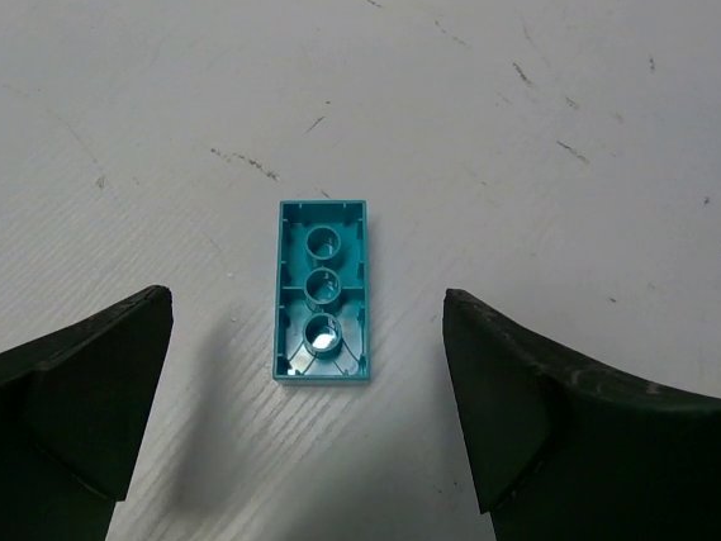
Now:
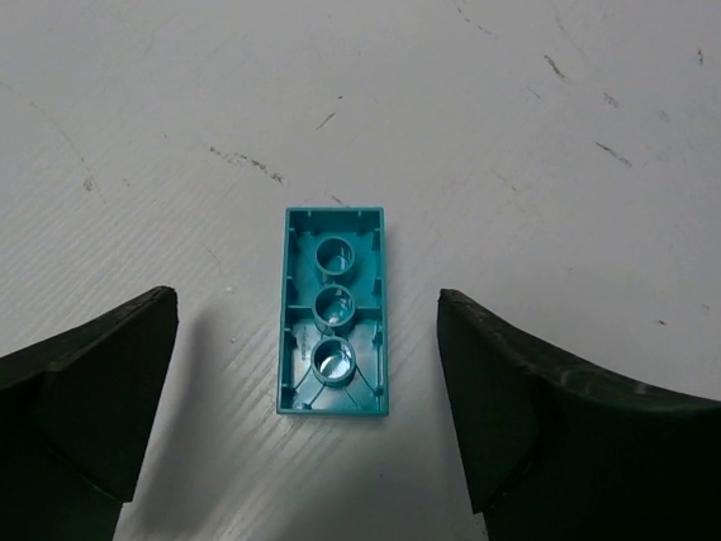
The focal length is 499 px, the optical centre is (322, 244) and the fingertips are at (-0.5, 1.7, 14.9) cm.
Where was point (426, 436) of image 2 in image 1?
[405, 400]
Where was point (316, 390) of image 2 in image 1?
[307, 362]
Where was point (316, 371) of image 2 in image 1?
[307, 344]
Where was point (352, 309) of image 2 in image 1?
[339, 289]
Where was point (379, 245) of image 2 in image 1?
[362, 233]
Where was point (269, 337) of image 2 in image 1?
[266, 317]
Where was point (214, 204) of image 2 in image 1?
[215, 199]
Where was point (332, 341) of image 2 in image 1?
[321, 317]
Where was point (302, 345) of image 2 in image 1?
[294, 322]
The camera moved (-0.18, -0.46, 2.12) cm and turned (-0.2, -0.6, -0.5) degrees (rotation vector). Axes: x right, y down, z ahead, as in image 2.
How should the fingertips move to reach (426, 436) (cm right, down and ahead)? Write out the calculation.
Match in image 1: (405, 400)
Lens distortion: small
Without the rotation = (405, 400) rotated by (0.2, 0.6, 0.5) degrees = (409, 399)
Disparity in y = 399 - 436 = -37 px
Pixels from centre = 399 - 244 = 155 px
Depth = (focal length * move down - pixels from centre * move ahead) / disparity = (499 * (-0.46) - 155 * 2.12) / (-37) = (-229.54 - 328.6) / (-37) = -558.14 / (-37) = 15.1 cm
Right of the camera = (x - centre x) * depth / focal length = (426 - 322) * 15.1 / 499 = 3.1 cm
Down from the camera = (y - centre y) * depth / focal length = (436 - 244) * 15.1 / 499 = 5.8 cm
From the fingertips = (right, down, depth) - fingertips = (3.1, 5.8, 15.1) - (-0.5, 1.7, 14.9) = (3.6, 4.1, 0.2) cm
Is that point where the fingertips would close? no
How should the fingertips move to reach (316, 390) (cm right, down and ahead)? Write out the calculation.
Match in image 1: (307, 362)
Lens distortion: small
Without the rotation = (307, 362) rotated by (0.2, 0.6, 0.5) degrees = (311, 360)
Disparity in y = 360 - 390 = -30 px
Pixels from centre = 360 - 244 = 116 px
Depth = (focal length * move down - pixels from centre * move ahead) / disparity = (499 * (-0.46) - 116 * 2.12) / (-30) = (-229.54 - 245.92) / (-30) = -475.46 / (-30) = 15.8 cm
Right of the camera = (x - centre x) * depth / focal length = (316 - 322) * 15.8 / 499 = -0.2 cm
Down from the camera = (y - centre y) * depth / focal length = (390 - 244) * 15.8 / 499 = 4.6 cm
From the fingertips = (right, down, depth) - fingertips = (-0.2, 4.6, 15.8) - (-0.5, 1.7, 14.9) = (0.3, 2.9, 0.9) cm
Is that point where the fingertips would close? no
